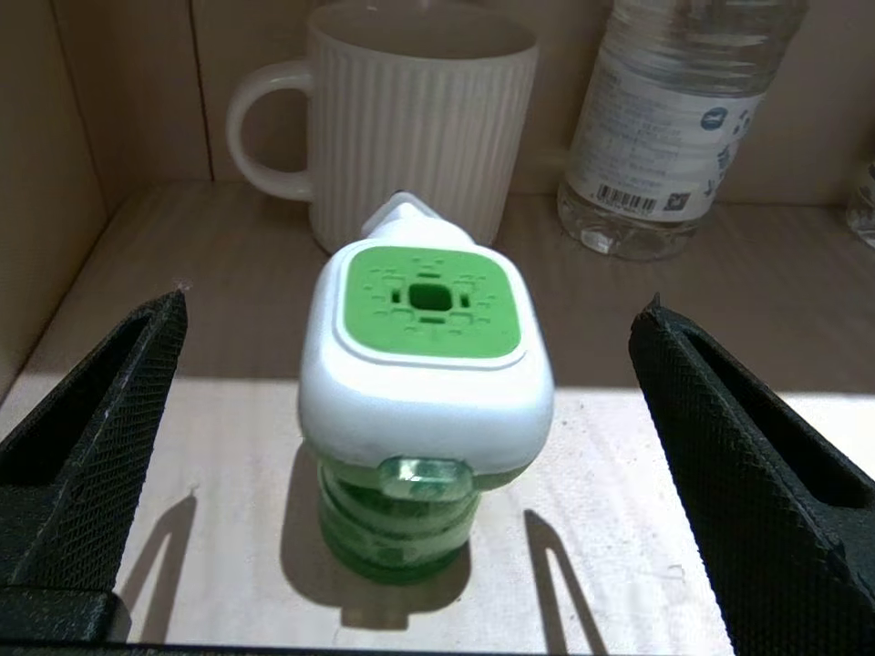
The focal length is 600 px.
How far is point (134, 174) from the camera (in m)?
0.29
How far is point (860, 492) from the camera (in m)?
0.07
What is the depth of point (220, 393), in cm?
20.7
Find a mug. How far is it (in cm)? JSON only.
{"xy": [416, 74], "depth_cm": 19.7}
